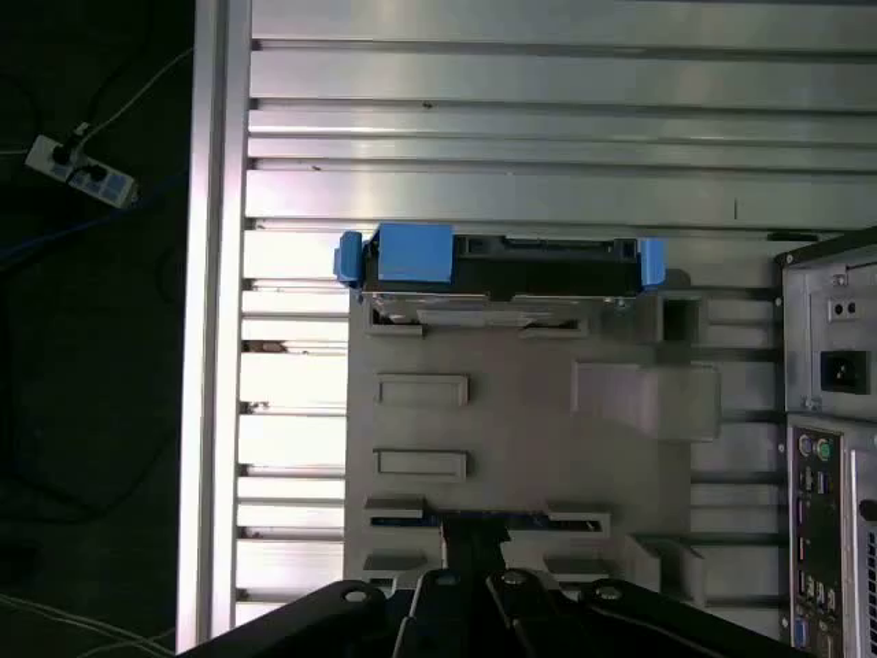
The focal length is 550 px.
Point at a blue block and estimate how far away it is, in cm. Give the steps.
Location: (415, 252)
Edges: (380, 252), (452, 252)
Size in the image = 452 - 380 = 72 px
Real size ≈ 2.6 cm
Depth = focal length × real size / size in the image = 550 × 2.6 / 72 = 19.9 cm
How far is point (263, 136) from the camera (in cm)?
35.8
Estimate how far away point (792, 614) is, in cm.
33.4
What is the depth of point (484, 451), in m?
0.34
